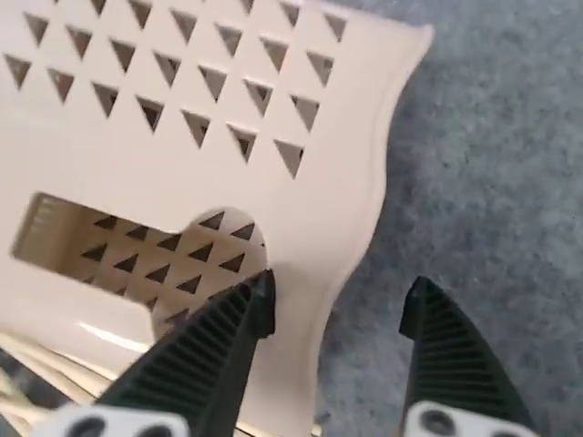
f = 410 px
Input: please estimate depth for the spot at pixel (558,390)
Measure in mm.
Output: 190
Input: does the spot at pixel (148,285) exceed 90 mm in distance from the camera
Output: Yes.
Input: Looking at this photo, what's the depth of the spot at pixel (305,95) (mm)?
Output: 160
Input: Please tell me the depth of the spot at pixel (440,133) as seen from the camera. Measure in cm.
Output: 20.9
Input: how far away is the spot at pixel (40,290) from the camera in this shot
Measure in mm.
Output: 153
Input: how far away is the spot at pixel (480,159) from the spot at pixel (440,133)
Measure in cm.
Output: 2.3
